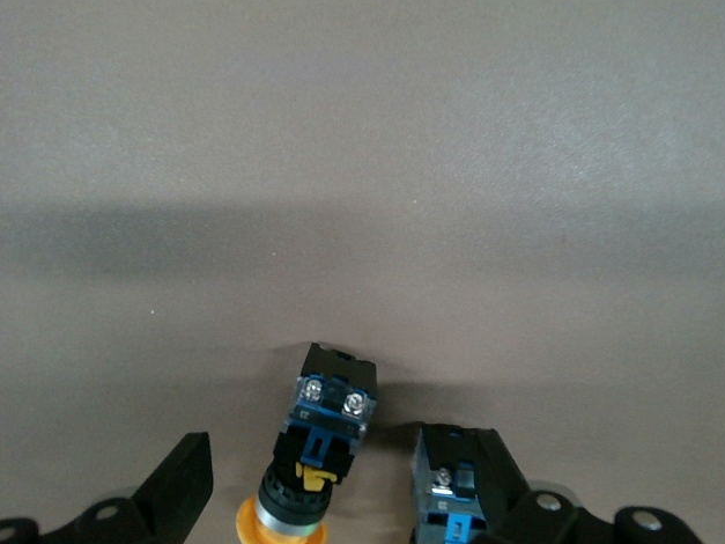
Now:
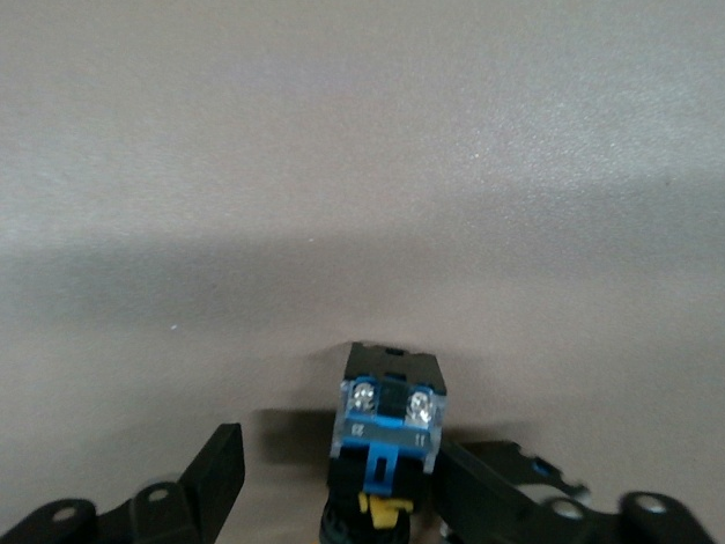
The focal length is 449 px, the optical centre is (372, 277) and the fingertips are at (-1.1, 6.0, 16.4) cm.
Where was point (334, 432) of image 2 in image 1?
[286, 412]
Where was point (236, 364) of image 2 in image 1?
[210, 346]
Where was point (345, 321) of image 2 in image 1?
[309, 320]
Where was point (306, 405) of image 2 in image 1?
[267, 385]
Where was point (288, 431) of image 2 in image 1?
[248, 404]
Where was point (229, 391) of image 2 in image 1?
[200, 367]
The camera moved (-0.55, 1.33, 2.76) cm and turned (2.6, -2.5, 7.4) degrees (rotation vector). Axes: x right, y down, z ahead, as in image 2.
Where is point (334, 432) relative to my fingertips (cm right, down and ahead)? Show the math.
Same point in image 1: (286, 412)
Lens distortion: small
Corrected for the turn = (286, 412) rotated by (-2.6, 2.5, -7.4) degrees = (324, 442)
Disparity in x = 324 - 334 = -10 px
Pixels from centre = 324 - 372 = -48 px
Depth = (focal length * move right - pixels from centre * move ahead) / disparity = (449 * (-0.55) - (-48) * 2.76) / (-10) = (-246.95 - (-132.48)) / (-10) = -114.47 / (-10) = 11.4 cm
Right of the camera = (x - centre x) * depth / focal length = (334 - 372) * 11.4 / 449 = -1.0 cm
Down from the camera = (y - centre y) * depth / focal length = (432 - 277) * 11.4 / 449 = 3.9 cm
From the fingertips = (right, down, depth) - fingertips = (-1.0, 3.9, 11.4) - (-1.1, 6.0, 16.4) = (0.1, -2.1, -5.0) cm
Between the fingers? no
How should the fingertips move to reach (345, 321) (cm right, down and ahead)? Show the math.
Same point in image 1: (309, 320)
Lens distortion: small
Corrected for the turn = (309, 320) rotated by (-2.6, 2.5, -7.4) degrees = (336, 347)
Disparity in y = 347 - 321 = 26 px
Pixels from centre = 347 - 277 = 70 px
Depth = (focal length * move down - pixels from centre * move ahead) / disparity = (449 * 1.33 - 70 * 2.76) / 26 = (597.17 - 193.2) / 26 = 403.97 / 26 = 15.5 cm
Right of the camera = (x - centre x) * depth / focal length = (345 - 372) * 15.5 / 449 = -0.9 cm
Down from the camera = (y - centre y) * depth / focal length = (321 - 277) * 15.5 / 449 = 1.5 cm
From the fingertips = (right, down, depth) - fingertips = (-0.9, 1.5, 15.5) - (-1.1, 6.0, 16.4) = (0.2, -4.5, -0.9) cm
Between the fingers? no
